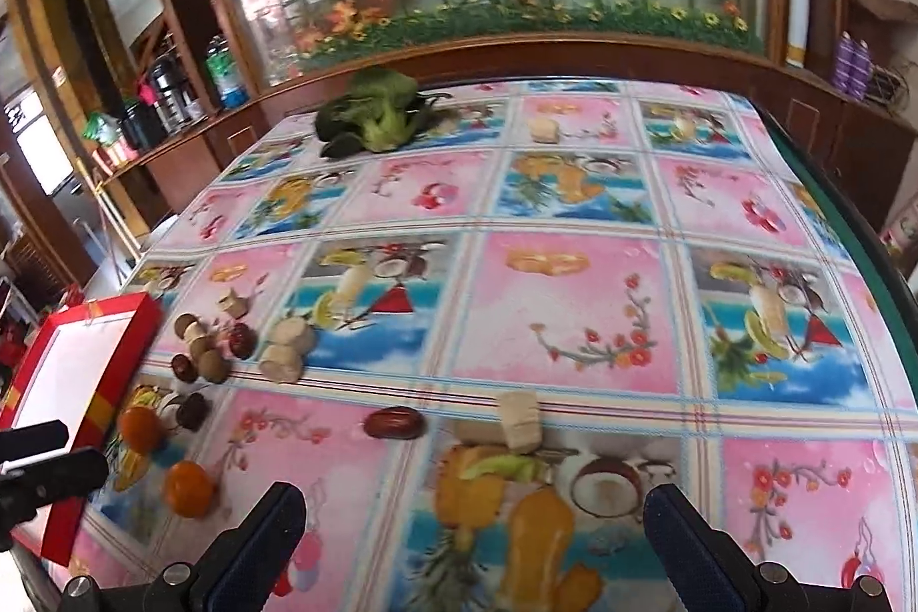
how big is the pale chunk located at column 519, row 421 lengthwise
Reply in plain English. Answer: Approximately 2.7 cm.
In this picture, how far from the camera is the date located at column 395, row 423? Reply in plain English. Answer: Looks like 19.7 cm.
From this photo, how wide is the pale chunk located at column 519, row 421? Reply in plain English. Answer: Best guess: 1.8 cm.
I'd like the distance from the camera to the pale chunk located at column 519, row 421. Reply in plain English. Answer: 17.2 cm from the camera.
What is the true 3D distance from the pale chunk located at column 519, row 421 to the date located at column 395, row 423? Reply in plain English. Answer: Close to 6.3 cm.
